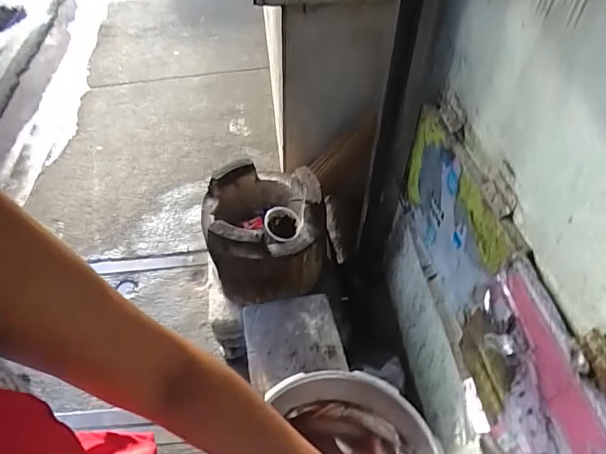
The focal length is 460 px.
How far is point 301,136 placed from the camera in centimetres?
149.2

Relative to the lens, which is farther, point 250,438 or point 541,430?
point 541,430

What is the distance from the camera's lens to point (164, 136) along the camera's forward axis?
2470 mm

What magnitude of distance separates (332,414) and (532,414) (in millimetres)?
318

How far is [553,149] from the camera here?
66.4cm

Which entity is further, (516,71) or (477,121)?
(477,121)

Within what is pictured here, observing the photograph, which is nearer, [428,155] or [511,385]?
[511,385]

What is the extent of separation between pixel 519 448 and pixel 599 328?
0.879ft

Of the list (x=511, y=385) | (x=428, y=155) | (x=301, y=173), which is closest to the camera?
(x=511, y=385)

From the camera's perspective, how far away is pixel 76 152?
2.363 meters

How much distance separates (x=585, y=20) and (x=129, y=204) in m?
1.821

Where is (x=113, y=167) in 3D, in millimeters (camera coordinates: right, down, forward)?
(-965, -304, 2251)

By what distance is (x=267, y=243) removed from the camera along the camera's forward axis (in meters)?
1.158

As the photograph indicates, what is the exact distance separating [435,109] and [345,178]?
54.7cm

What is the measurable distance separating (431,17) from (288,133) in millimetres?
599

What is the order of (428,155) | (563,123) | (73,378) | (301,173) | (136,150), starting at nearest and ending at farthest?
(73,378) < (563,123) < (428,155) < (301,173) < (136,150)

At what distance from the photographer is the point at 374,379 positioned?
76.6 cm

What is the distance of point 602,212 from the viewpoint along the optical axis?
0.565 m

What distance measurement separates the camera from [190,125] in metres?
2.395

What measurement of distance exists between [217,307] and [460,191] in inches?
29.66

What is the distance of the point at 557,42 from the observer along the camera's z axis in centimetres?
63.0

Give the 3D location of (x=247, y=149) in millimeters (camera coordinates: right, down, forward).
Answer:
(-270, -378, 2203)

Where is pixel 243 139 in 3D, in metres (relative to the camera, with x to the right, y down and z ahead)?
(-0.313, -0.458, 2.373)
